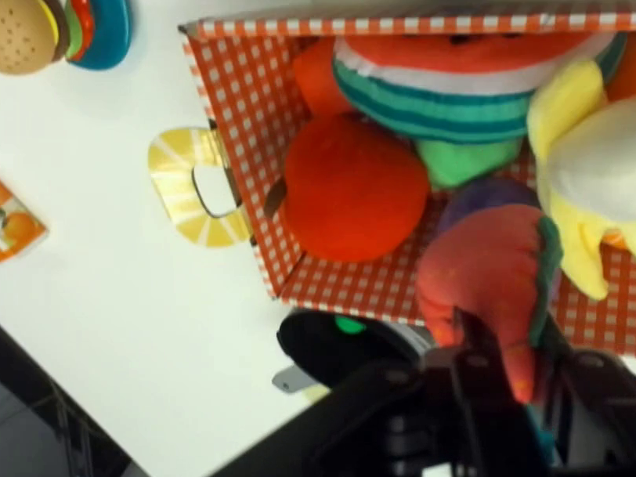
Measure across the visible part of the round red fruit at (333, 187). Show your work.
Physical size ≈ 7.5 cm
Endpoints: (284, 170), (420, 217)
Size in pixels = sqrt((420 - 284)^2 + (217 - 170)^2) = 144 px
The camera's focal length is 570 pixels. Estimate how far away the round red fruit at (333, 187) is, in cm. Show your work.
Distance from the camera = focal length * physical size / size in pixels = 570 * 7.5 / 144 = 29.7 cm
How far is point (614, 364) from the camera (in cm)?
12.6
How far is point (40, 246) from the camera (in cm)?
60.6
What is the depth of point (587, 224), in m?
0.250
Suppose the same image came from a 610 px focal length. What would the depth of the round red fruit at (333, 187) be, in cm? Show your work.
Distance from the camera = focal length * physical size / size in pixels = 610 * 7.5 / 144 = 31.8 cm
